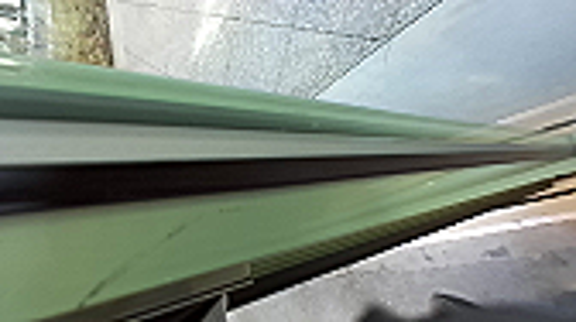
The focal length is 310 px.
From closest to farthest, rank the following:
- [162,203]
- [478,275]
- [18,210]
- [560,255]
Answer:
1. [18,210]
2. [162,203]
3. [560,255]
4. [478,275]

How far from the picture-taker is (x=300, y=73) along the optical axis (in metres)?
1.381

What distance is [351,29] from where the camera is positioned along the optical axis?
114.2cm

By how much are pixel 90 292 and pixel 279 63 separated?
1.405 m

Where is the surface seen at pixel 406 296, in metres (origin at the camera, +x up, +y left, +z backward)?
(-0.480, -0.421, -1.093)

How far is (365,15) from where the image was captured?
1.089 metres

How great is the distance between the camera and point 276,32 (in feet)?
4.563

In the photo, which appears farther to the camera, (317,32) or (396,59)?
(317,32)

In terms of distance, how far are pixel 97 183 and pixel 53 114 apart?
0.042 meters

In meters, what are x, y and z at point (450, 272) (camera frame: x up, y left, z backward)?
(-0.352, -0.516, -0.974)

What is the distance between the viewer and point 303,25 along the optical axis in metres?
1.282

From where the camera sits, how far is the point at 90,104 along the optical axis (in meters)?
0.146

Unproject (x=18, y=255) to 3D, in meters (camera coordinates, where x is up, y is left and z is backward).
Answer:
(-0.034, 0.096, -0.110)

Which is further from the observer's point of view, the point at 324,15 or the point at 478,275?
the point at 324,15

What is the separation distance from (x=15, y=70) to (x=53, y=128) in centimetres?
3.3

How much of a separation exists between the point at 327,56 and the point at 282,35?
0.830 ft

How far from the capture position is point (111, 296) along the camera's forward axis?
5.18 inches

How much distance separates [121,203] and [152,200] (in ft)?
0.040

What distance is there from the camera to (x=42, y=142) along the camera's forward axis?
0.405 feet

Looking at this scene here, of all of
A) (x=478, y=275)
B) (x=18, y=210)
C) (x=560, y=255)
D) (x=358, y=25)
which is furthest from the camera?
(x=358, y=25)

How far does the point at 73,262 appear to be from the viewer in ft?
0.401

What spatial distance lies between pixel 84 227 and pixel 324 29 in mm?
1249

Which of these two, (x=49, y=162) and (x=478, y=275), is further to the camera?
(x=478, y=275)
